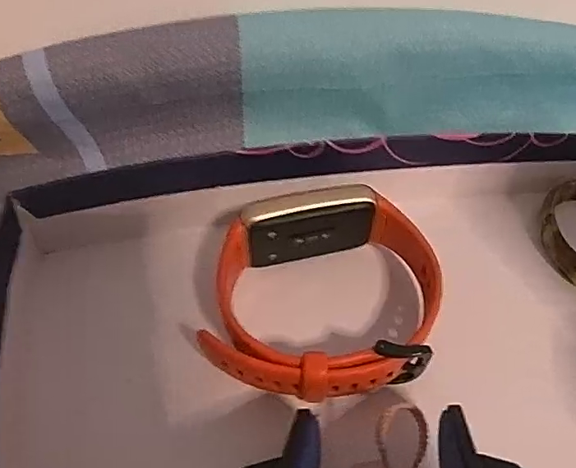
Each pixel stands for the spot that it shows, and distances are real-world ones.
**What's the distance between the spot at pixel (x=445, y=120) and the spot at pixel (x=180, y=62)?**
13.2 centimeters

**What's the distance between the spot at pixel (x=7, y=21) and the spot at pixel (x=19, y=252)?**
11.0 centimeters

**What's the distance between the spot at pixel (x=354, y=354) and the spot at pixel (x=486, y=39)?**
17.7 centimeters

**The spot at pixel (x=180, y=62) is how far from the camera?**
20.1 centimeters

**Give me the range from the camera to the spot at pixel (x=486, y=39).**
22.0 centimeters

